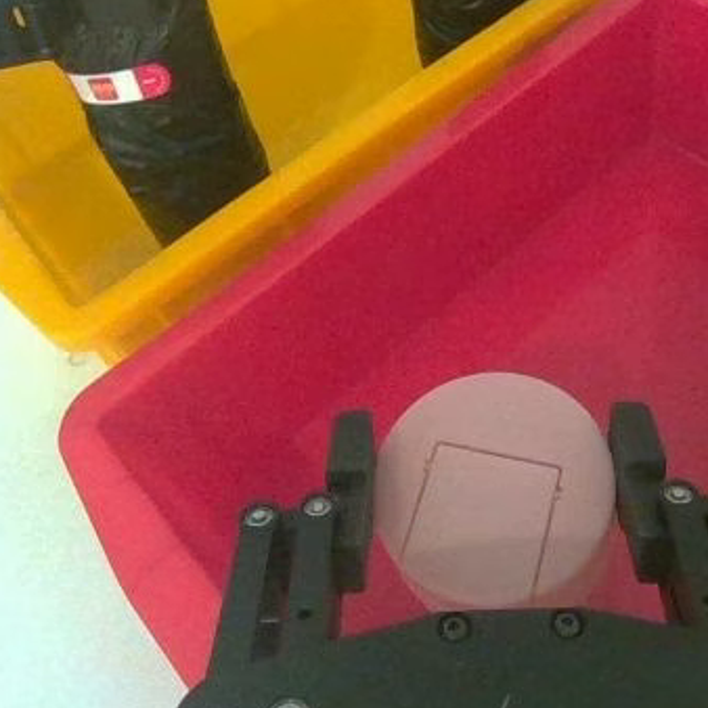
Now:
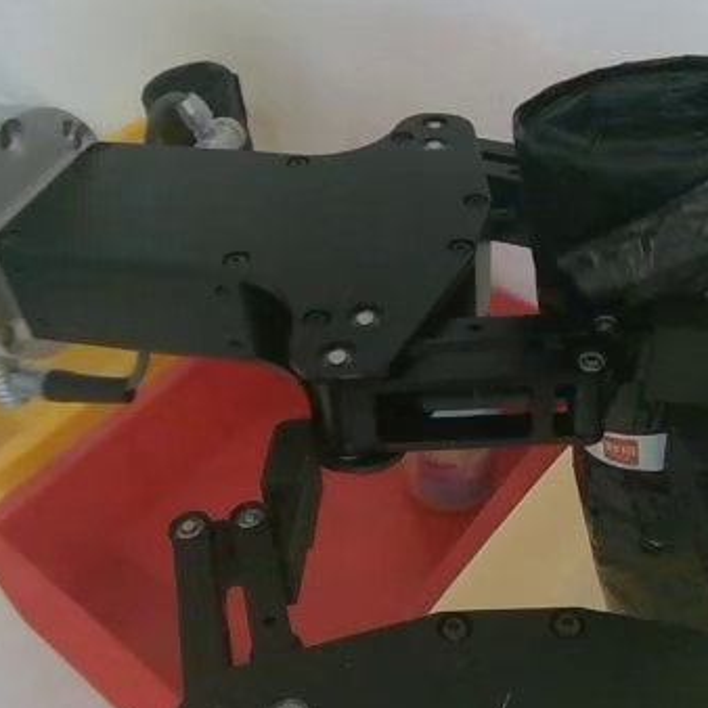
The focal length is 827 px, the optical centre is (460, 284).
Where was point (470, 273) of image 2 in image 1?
moved
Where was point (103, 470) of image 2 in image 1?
[267, 334]
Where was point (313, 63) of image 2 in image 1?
out of view
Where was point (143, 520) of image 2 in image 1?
[329, 408]
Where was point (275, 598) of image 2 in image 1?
on the gripper
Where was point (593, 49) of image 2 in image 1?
out of view
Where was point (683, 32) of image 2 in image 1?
out of view
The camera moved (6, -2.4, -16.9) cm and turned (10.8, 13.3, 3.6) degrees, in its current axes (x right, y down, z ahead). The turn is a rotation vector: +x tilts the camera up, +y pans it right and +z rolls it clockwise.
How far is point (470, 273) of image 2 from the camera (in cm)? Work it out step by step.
In image 1: it moved, so can't triangulate
Depth by eye ≈ 15.6 cm
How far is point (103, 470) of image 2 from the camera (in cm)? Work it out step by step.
In image 1: (267, 334)
Lens distortion: small
With the camera's turn undone = (267, 334) rotated by (-10.8, -13.3, -3.6) degrees = (47, 527)
Disparity in y = 527 − 470 = 57 px
Pixels from centre = 527 − 284 = 243 px
Depth = (focal length × move down − pixels from centre × move ahead) / disparity = (827 × (-2.4) − 243 × (-16.9)) / 57 = (-1984.8 − (-4106.7)) / 57 = 2121.9 / 57 = 37.2 cm
